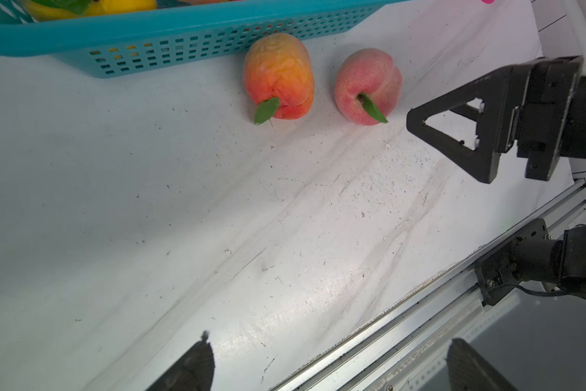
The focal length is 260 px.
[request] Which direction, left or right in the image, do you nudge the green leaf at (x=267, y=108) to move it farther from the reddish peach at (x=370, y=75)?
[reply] left
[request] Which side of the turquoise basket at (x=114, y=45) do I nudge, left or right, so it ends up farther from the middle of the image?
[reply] right
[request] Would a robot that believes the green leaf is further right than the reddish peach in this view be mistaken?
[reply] yes
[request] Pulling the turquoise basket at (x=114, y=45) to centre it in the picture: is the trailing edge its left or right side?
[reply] left
